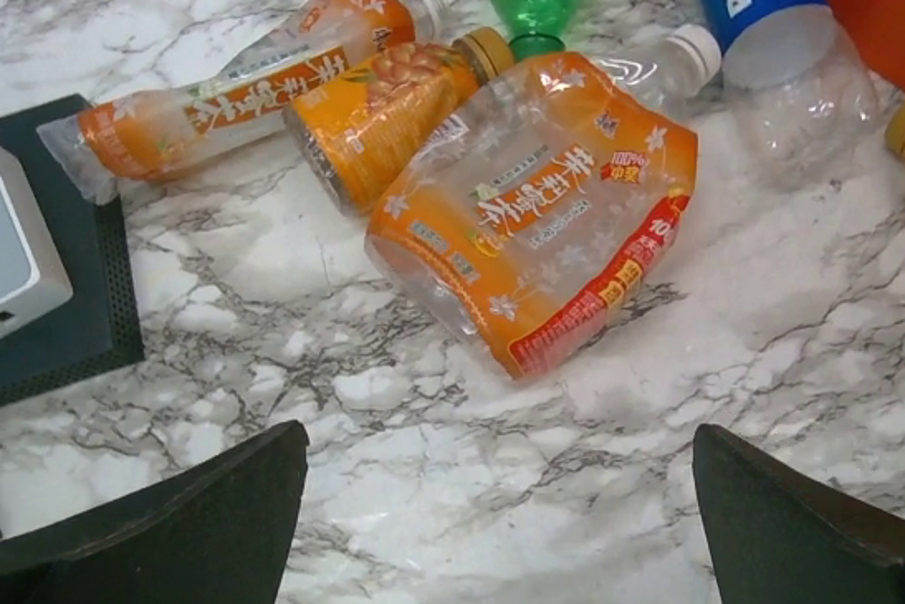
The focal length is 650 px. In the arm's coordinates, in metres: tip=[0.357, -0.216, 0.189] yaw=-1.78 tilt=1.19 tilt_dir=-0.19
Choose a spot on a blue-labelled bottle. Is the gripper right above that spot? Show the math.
Blue-labelled bottle: at (771, 27)
Going straight down, the gripper lands at: (527, 508)
Error right in the picture: about 0.122 m
Error up in the picture: about 0.223 m
Picture right, in the arm's axes = (cos(yaw), sin(yaw)) = (cos(-1.78), sin(-1.78)) = (-0.208, -0.978)
Picture up, in the arm's axes = (-sin(yaw), cos(yaw)) = (0.978, -0.208)
Move = error right * picture right + error up * picture up = 0.122 * (-0.208, -0.978) + 0.223 * (0.978, -0.208) = (0.193, -0.166) m
Goal = tip + move = (0.357, -0.216) + (0.193, -0.166) = (0.550, -0.382) m
Distance to move = sqrt(0.193^2 + (-0.166)^2) = 0.255 m
Lined up (within 0.02 m)? 0.255 >= 0.02, so no
